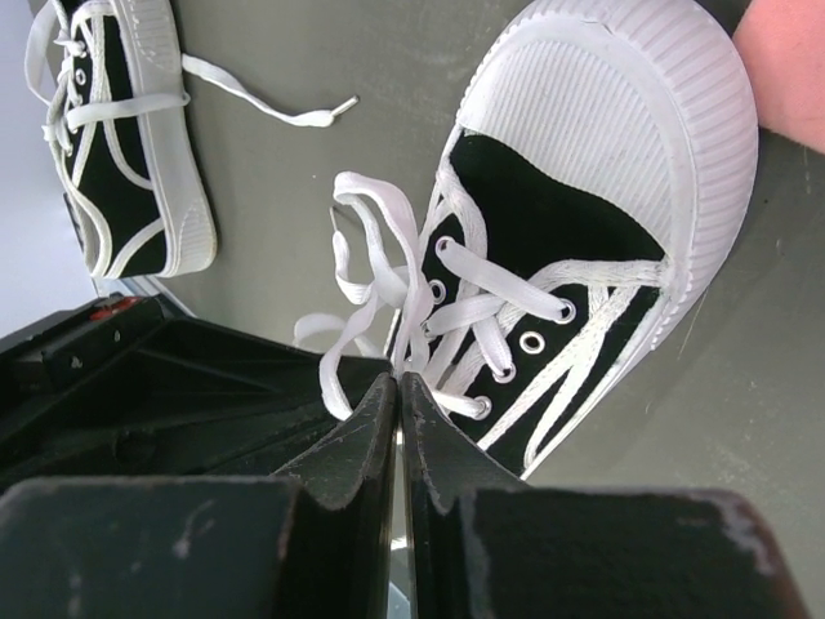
If a curtain were drawn across the photo starting from the left edge, would the shoe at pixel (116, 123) be hidden before the centre is?
Answer:
yes
Suppose the photo fades out column by column, beginning on the left. Is the shoe gone before the middle of the picture?
Answer:
yes
